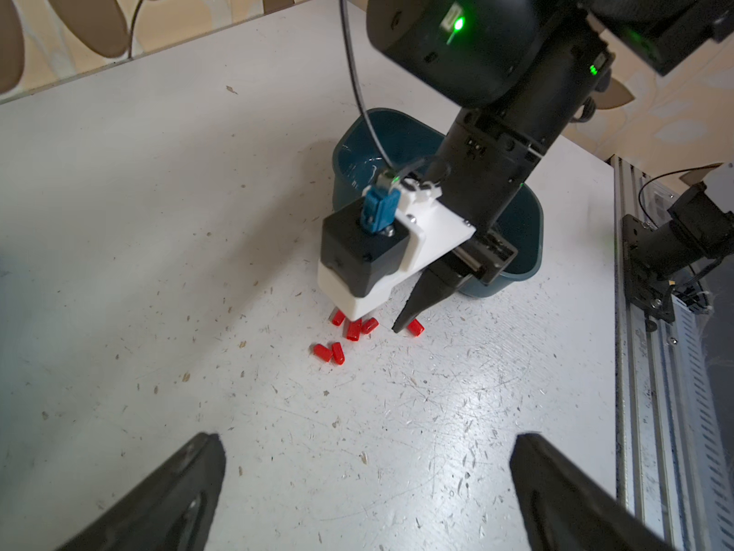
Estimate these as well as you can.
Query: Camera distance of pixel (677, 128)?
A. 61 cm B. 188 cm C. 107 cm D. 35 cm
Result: A. 61 cm
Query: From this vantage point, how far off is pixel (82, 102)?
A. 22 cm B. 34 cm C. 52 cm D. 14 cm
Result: B. 34 cm
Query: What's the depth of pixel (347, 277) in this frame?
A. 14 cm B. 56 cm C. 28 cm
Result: A. 14 cm
